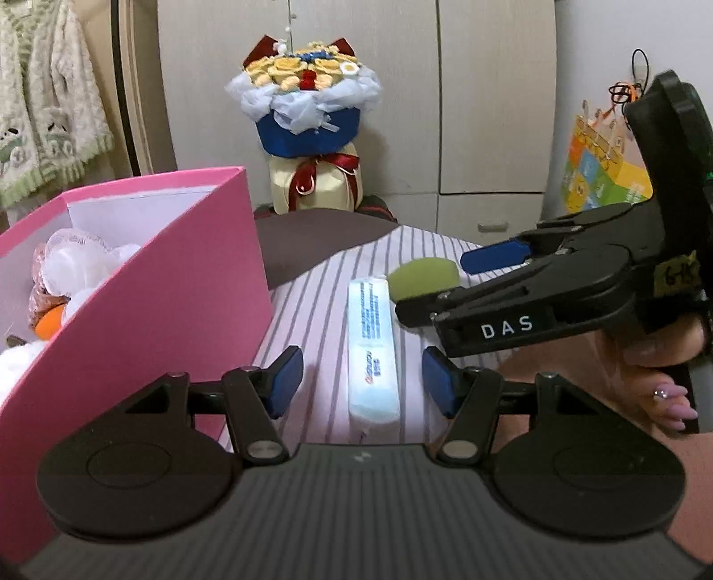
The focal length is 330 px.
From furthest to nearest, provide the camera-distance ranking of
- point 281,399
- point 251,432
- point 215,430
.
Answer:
point 215,430
point 281,399
point 251,432

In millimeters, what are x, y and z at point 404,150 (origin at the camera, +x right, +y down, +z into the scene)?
(113, -317, 801)

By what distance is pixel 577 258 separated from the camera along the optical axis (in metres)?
0.122

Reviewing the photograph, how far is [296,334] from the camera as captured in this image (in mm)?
217

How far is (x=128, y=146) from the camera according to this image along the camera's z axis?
1.739ft

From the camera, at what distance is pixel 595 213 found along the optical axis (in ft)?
0.539

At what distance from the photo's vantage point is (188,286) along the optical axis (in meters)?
0.129

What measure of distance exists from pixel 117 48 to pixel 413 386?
0.762 meters

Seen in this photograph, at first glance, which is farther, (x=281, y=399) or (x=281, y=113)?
(x=281, y=113)

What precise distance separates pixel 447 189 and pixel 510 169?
0.196m

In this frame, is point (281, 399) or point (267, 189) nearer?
point (281, 399)

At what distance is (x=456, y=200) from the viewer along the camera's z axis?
88.1 cm

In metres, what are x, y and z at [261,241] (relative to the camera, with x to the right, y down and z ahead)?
(-0.107, -0.037, 0.352)

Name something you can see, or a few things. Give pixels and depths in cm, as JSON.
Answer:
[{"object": "pink box", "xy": [178, 286], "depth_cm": 12.2}, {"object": "flower bouquet", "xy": [308, 116], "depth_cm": 48.7}, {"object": "striped cloth", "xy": [321, 295], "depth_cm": 24.9}, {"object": "sponge", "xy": [424, 279], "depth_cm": 21.6}, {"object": "light blue tissue pack", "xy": [372, 353], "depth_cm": 14.5}]

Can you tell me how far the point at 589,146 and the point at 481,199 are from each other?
39.1cm

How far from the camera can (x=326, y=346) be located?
0.678ft

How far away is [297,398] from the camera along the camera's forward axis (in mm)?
174

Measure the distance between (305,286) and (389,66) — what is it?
66.6 cm
